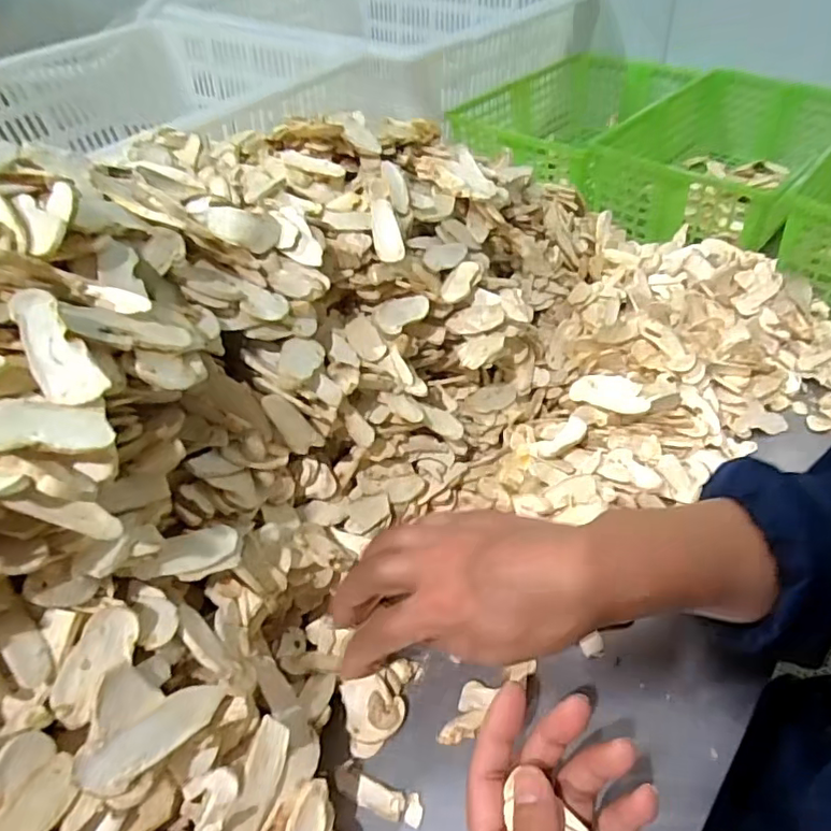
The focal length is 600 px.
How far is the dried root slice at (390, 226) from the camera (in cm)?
41.3
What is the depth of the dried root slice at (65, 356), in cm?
23.5
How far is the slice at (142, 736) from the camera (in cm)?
25.0
